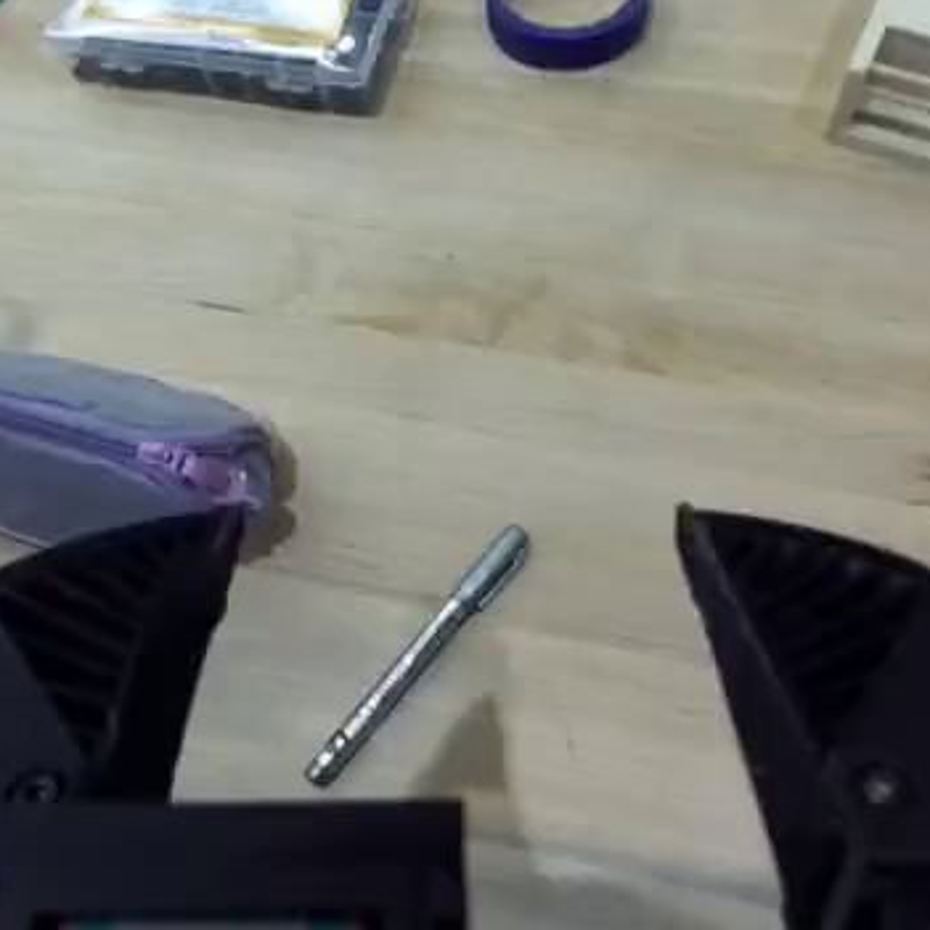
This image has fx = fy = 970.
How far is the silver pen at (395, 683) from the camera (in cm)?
41.7
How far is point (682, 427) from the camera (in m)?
0.465
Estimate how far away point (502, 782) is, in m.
0.408
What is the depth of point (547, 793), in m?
0.405
